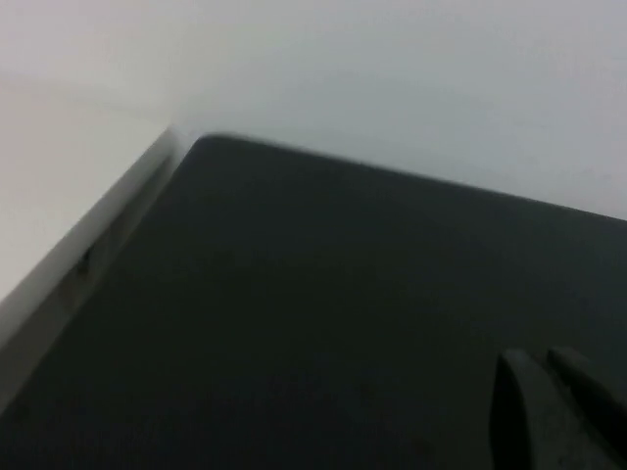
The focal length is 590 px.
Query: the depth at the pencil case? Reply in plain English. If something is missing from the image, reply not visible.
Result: not visible
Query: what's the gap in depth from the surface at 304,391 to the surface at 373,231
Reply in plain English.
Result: Relative to the surface at 304,391, the surface at 373,231 is further back by 16.1 cm.
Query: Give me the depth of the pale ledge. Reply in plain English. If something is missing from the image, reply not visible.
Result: In this image, the depth of the pale ledge is roughly 41.8 cm.
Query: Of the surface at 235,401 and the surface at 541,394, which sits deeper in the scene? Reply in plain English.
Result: Of the surface at 235,401 and the surface at 541,394, the more remote from the camera is the surface at 235,401.
